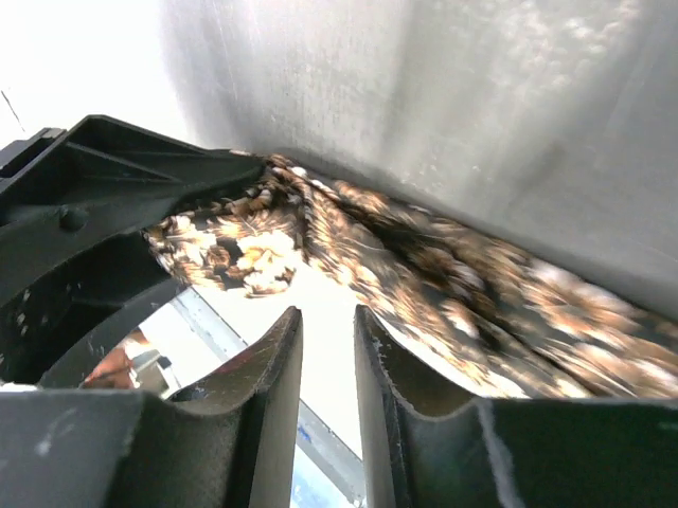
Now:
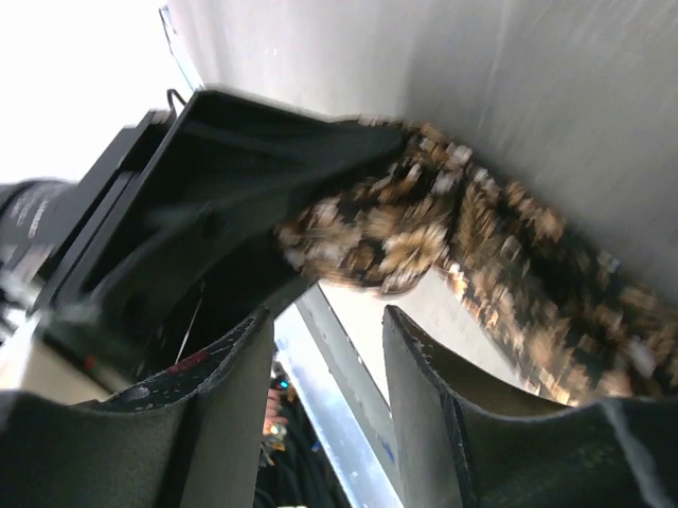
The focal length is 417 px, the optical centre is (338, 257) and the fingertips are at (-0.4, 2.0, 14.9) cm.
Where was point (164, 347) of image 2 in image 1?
[25, 335]
